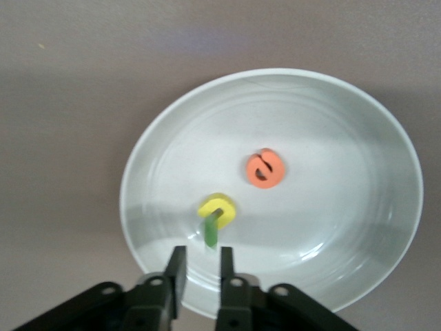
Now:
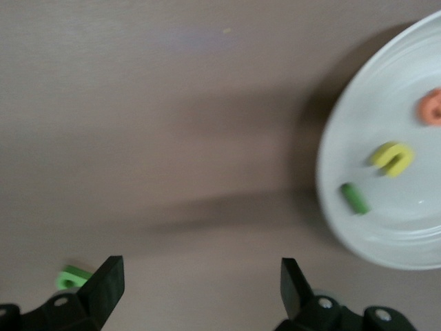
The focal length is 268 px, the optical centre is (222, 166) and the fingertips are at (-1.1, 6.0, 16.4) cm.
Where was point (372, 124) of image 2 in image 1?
[196, 172]
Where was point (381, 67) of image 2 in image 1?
[198, 118]
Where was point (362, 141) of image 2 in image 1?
[189, 185]
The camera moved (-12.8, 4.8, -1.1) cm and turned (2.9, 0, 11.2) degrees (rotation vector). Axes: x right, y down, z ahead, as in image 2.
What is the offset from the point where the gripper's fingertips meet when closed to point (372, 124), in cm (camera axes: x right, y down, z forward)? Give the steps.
Same point in image 1: (196, 172)
Lens distortion: small
Corrected for the turn = (196, 172) rotated by (-2.9, 0, -11.2) degrees = (199, 190)
Shift in x = 199 - 372 = -173 px
Pixels from centre = 199 - 222 = -23 px
Depth = (focal length × move right - pixels from centre × move ahead) / shift = (268 × (-12.8) - (-23) × (-1.1)) / (-173) = (-3430.4 - 25.3) / (-173) = -3455.7 / (-173) = 20.0 cm
Right of the camera = (x - centre x) × depth / focal length = (372 - 222) × 20.0 / 268 = 11.2 cm
Down from the camera = (y - centre y) × depth / focal length = (124 - 166) × 20.0 / 268 = -3.1 cm
From the fingertips = (right, down, depth) - fingertips = (11.2, -3.1, 20.0) - (-1.1, 6.0, 16.4) = (12.3, -9.1, 3.6) cm
If I closed now, would that point be between the fingertips? no
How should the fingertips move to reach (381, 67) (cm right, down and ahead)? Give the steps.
Same point in image 1: (198, 118)
Lens distortion: small
Corrected for the turn = (198, 118) rotated by (-2.9, 0, -11.2) degrees = (191, 137)
Shift in x = 191 - 381 = -190 px
Pixels from centre = 191 - 222 = -31 px
Depth = (focal length × move right - pixels from centre × move ahead) / shift = (268 × (-12.8) - (-31) × (-1.1)) / (-190) = (-3430.4 - 34.1) / (-190) = -3464.5 / (-190) = 18.2 cm
Right of the camera ≈ 11.0 cm
Down from the camera ≈ -6.8 cm
From the fingertips = (right, down, depth) - fingertips = (11.0, -6.8, 18.2) - (-1.1, 6.0, 16.4) = (12.1, -12.8, 1.8) cm
If I closed now, would that point be between the fingertips? no
